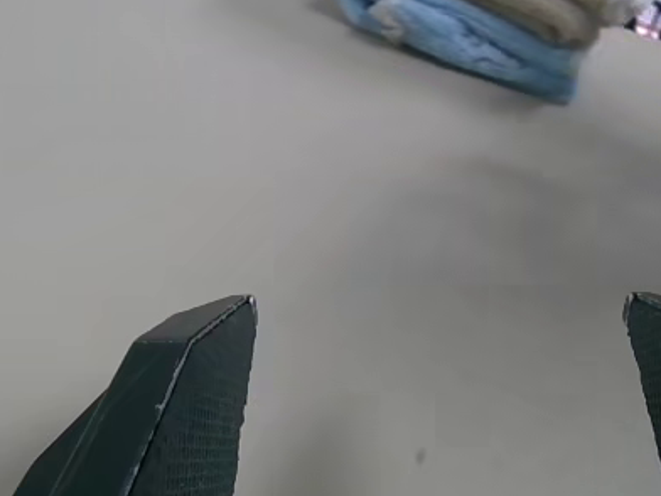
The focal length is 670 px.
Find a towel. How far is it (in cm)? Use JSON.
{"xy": [537, 9], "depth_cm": 38.2}
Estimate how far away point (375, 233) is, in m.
0.234
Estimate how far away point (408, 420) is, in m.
0.165
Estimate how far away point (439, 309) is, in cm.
20.6
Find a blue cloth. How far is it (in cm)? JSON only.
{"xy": [405, 12], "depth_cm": 39.8}
